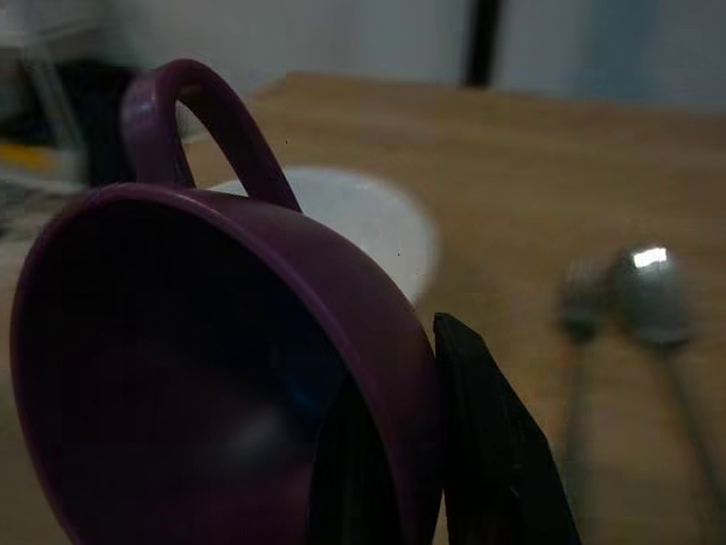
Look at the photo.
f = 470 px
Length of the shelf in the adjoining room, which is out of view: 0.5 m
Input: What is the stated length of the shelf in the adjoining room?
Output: The stated length of the shelf is 0.5 m.
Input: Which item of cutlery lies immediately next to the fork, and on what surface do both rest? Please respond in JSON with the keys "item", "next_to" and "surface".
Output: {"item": "spoon", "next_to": "fork", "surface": "wooden table"}
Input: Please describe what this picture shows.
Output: A dark gripper holds a tilted purple cup with a handle above a wooden table, on which a white round dish, a fork and a spoon are visible.
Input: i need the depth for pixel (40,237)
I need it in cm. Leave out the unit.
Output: 7.4
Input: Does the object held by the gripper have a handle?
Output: Yes, it does.
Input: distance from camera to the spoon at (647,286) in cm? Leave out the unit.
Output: 22.7
